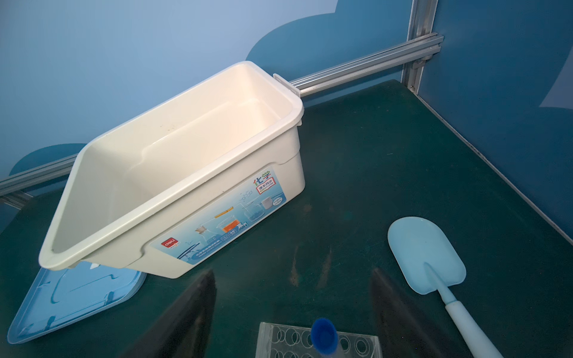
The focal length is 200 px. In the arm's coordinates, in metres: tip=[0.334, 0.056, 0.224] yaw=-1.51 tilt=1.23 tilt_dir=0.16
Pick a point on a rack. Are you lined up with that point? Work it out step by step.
Rack: pixel (279, 341)
Going straight down, the gripper lands at: (331, 329)
Offset right in the image ≈ -0.057 m
Offset up in the image ≈ -0.012 m
Image right, in the arm's axes = (cos(yaw), sin(yaw)) = (cos(-1.51), sin(-1.51)) = (0.061, -0.998)
Image up, in the arm's axes = (-sin(yaw), cos(yaw)) = (0.998, 0.061)
Move = offset right × image right + offset up × image up = -0.057 × (0.061, -0.998) + (-0.012) × (0.998, 0.061) = (-0.015, 0.056) m
Goal = tip + move = (0.334, 0.056) + (-0.015, 0.056) = (0.319, 0.112) m
Length of the move = √((-0.015)² + 0.056²) = 0.058 m
Lined up (within 0.02 m)? 0.058 ≥ 0.02, so no
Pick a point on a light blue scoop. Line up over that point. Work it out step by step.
Light blue scoop: pixel (425, 254)
Going straight down, the gripper lands at: (331, 329)
Offset right in the image ≈ 0.134 m
Offset up in the image ≈ 0.068 m
Image right, in the arm's axes = (cos(yaw), sin(yaw)) = (cos(-1.51), sin(-1.51)) = (0.061, -0.998)
Image up, in the arm's axes = (-sin(yaw), cos(yaw)) = (0.998, 0.061)
Move = offset right × image right + offset up × image up = 0.134 × (0.061, -0.998) + 0.068 × (0.998, 0.061) = (0.076, -0.130) m
Goal = tip + move = (0.334, 0.056) + (0.076, -0.130) = (0.410, -0.074) m
Length of the move = √(0.076² + (-0.130)²) = 0.151 m
Lined up to begin with (within 0.02 m)? 0.151 ≥ 0.02, so no
